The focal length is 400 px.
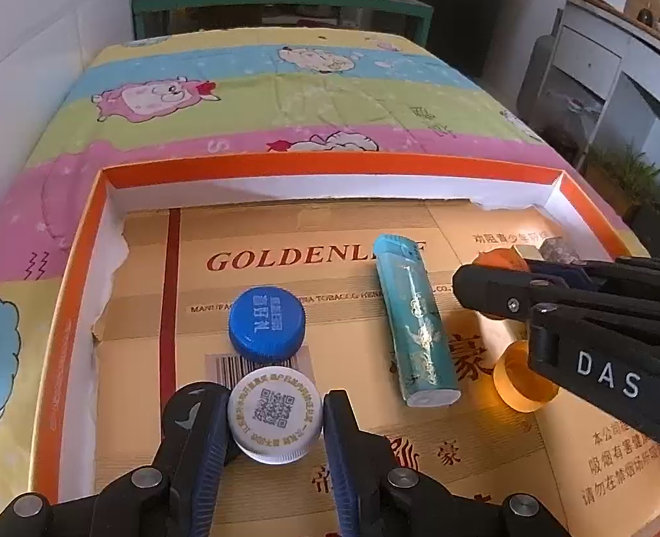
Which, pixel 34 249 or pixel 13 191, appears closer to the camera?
pixel 34 249

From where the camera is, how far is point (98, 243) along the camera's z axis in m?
0.165

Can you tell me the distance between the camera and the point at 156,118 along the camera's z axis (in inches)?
11.44

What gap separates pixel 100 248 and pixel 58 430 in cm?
9.3

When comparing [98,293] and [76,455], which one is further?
[98,293]

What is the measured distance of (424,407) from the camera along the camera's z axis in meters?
0.147

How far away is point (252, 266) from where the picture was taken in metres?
0.187

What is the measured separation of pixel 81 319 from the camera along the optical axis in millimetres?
137

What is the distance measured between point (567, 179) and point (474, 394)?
7.34 inches

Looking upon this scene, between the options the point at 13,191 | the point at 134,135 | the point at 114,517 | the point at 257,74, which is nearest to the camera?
the point at 114,517

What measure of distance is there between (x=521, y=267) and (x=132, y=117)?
0.306 meters

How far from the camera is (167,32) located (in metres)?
1.436

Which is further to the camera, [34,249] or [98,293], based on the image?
[34,249]

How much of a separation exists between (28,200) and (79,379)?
0.159 m

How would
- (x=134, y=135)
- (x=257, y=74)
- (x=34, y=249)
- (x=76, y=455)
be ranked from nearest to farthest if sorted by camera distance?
(x=76, y=455), (x=34, y=249), (x=134, y=135), (x=257, y=74)

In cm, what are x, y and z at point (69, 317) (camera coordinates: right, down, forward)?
(-9.7, 1.7, 12.6)

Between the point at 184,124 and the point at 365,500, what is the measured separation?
0.961ft

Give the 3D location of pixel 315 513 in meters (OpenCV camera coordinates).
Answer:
(-0.003, 0.080, 0.115)

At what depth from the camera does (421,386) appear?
0.452 feet

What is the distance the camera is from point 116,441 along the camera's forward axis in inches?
4.59

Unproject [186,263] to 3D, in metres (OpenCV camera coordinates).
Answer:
(-0.068, -0.003, 0.183)

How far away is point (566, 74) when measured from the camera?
3.960 ft

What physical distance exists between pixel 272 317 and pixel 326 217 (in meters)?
0.086
